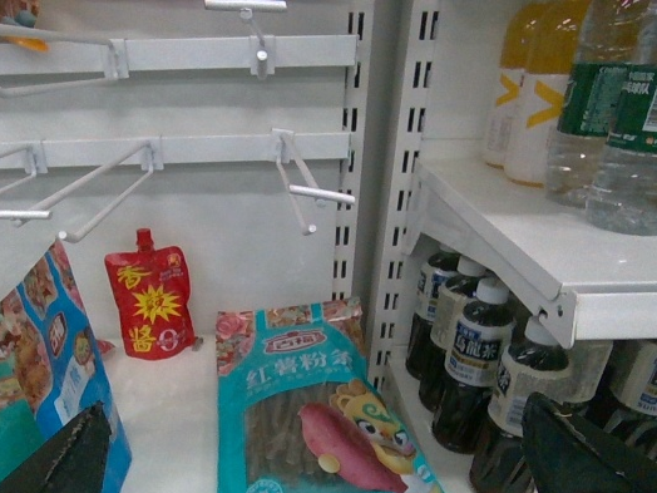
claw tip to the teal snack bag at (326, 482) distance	357 millimeters
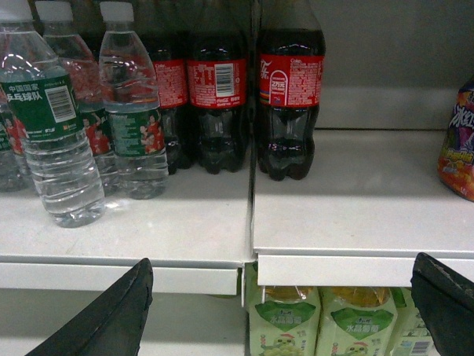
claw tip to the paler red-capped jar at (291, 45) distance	330 millimeters
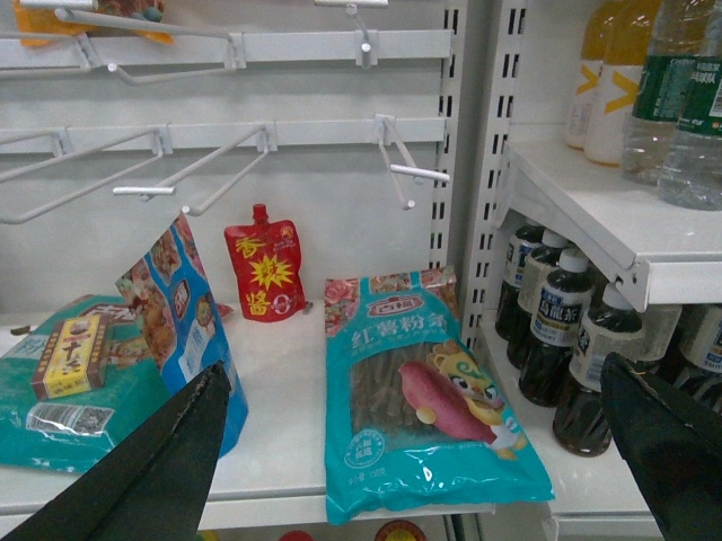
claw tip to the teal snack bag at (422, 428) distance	359 millimeters
